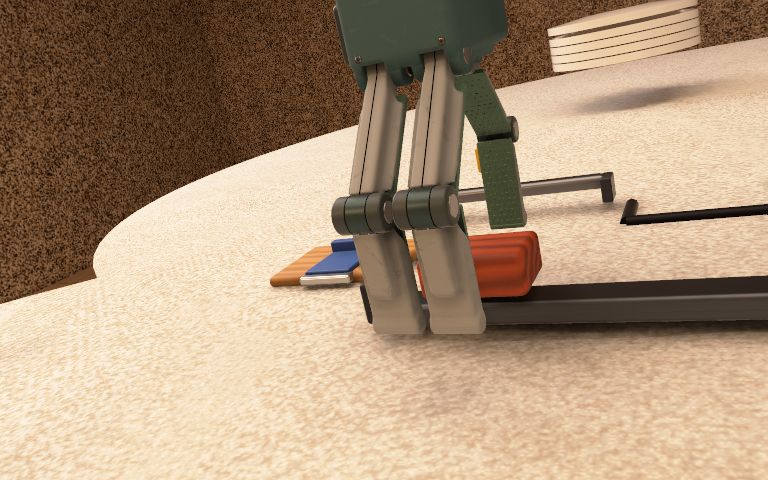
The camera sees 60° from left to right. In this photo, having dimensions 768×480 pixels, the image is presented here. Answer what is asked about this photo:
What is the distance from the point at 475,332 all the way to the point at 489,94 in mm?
185

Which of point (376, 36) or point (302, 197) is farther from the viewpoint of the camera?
point (302, 197)

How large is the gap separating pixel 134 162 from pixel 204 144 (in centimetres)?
83.0

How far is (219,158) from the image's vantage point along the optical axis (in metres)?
5.937

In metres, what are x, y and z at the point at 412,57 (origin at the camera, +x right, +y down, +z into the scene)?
(0.015, -0.095, 0.343)

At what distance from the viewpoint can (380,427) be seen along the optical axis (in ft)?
1.152

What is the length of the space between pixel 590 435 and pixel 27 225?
15.075 feet

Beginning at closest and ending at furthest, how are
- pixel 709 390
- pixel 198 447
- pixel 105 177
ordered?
1. pixel 709 390
2. pixel 198 447
3. pixel 105 177

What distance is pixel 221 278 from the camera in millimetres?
681

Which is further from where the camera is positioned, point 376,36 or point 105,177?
point 105,177

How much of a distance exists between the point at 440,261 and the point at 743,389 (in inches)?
6.15

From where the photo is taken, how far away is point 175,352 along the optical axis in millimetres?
522

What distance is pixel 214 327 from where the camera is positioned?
558mm

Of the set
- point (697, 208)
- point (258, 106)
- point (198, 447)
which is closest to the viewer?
point (198, 447)

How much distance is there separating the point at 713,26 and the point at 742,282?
4559 mm

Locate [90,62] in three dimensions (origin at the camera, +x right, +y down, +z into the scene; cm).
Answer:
(-211.9, -128.1, 476.2)

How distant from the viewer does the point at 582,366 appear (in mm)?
367

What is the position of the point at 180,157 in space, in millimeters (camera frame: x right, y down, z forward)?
(-1696, -688, 5500)

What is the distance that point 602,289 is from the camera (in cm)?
40.1

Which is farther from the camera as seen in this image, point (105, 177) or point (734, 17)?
point (105, 177)

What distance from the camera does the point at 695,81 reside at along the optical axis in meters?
1.325

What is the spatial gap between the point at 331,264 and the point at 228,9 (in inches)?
220.20

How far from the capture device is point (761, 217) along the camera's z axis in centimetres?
51.4
